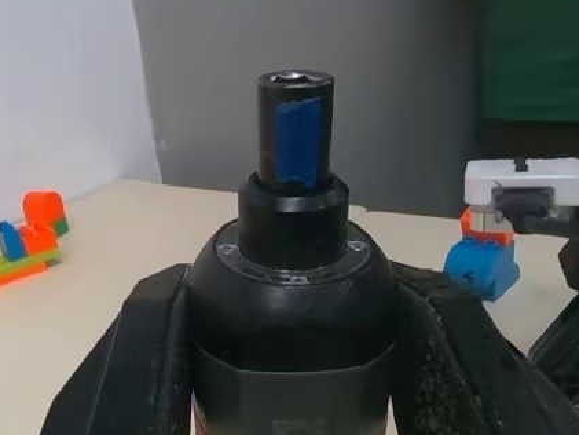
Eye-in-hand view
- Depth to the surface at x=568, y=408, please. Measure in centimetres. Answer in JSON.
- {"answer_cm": 6.4}
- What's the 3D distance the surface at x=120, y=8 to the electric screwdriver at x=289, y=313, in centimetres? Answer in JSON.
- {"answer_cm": 82.0}
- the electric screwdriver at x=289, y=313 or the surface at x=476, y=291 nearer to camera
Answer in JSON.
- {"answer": "electric screwdriver at x=289, y=313"}
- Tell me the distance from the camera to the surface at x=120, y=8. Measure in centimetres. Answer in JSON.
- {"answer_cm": 78.5}
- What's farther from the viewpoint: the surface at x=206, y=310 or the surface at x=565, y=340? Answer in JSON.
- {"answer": "surface at x=565, y=340"}
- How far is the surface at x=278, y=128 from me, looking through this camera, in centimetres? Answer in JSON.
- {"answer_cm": 7.3}
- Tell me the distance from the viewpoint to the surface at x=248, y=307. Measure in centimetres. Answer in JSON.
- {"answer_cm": 7.4}
